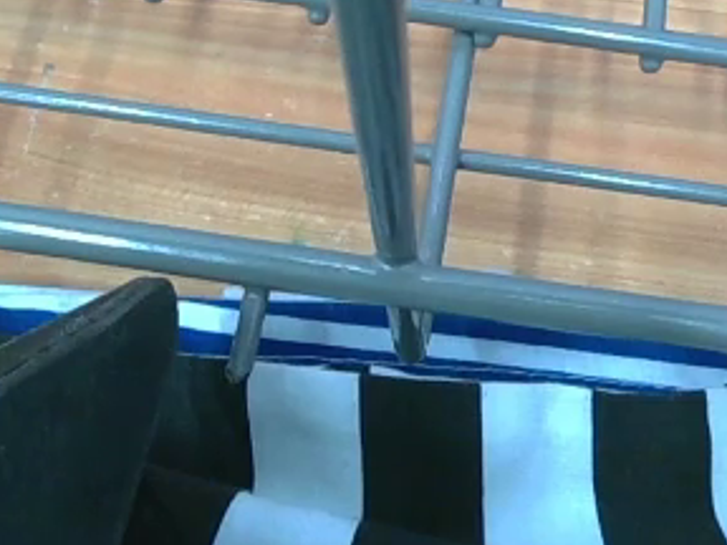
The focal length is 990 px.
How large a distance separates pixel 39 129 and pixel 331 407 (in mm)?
92

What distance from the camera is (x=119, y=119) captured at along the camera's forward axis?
0.688ft

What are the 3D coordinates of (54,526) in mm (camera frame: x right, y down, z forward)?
(-35, 29, 121)

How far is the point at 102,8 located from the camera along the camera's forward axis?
0.217m

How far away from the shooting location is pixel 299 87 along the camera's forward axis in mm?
209

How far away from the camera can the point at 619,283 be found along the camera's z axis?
191 millimetres

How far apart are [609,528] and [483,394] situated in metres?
0.028

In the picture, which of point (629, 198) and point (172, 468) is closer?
point (172, 468)

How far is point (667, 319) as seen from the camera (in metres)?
0.096

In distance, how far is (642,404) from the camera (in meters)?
0.158

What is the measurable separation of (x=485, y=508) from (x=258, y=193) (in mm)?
81

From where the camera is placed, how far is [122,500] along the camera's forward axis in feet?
0.464

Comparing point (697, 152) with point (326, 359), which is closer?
point (326, 359)

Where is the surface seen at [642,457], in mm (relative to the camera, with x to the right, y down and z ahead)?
(45, 30, 156)

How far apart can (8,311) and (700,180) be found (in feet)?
0.443

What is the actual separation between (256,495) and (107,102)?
0.275ft

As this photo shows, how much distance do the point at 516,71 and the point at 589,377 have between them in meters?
0.072

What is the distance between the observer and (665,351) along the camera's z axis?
16.9 cm

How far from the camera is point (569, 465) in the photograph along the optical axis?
158 millimetres

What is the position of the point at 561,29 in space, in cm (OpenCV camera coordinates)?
(3.5, -4.3, 16.6)
